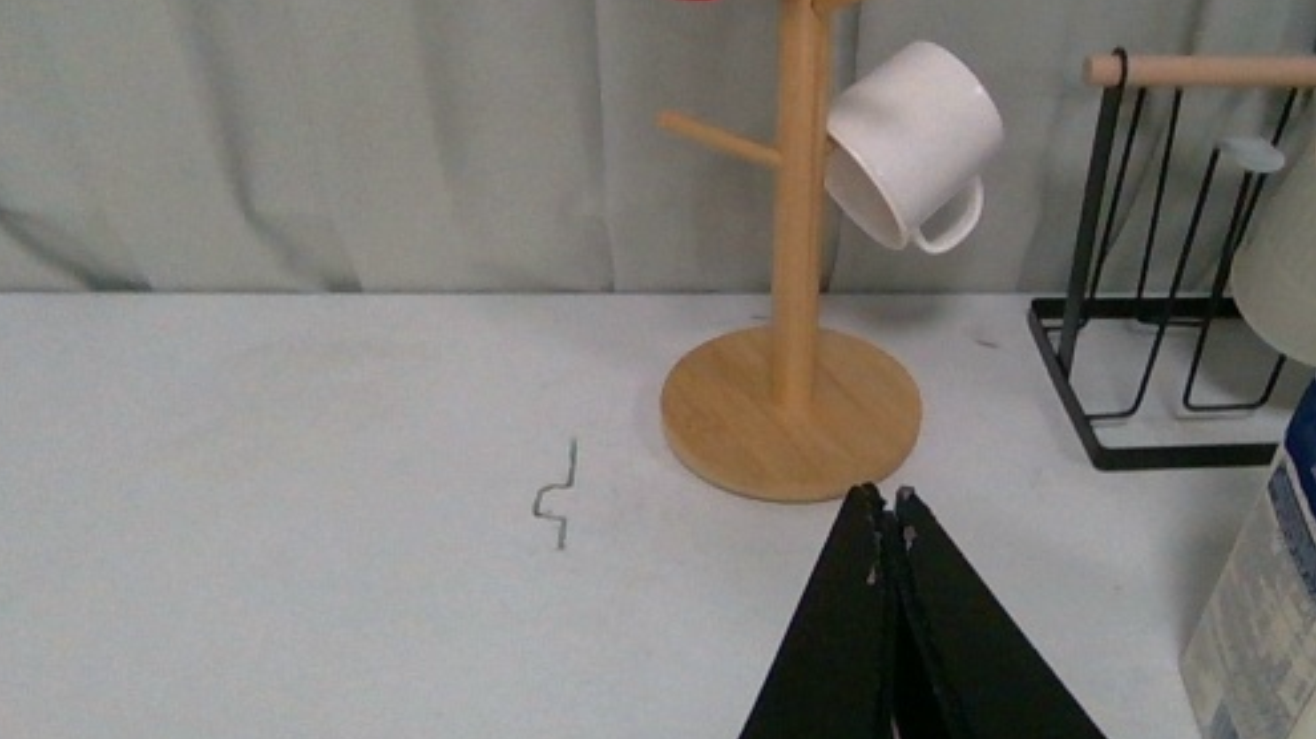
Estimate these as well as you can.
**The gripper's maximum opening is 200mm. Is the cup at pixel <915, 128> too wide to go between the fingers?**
nope

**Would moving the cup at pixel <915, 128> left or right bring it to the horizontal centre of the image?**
left

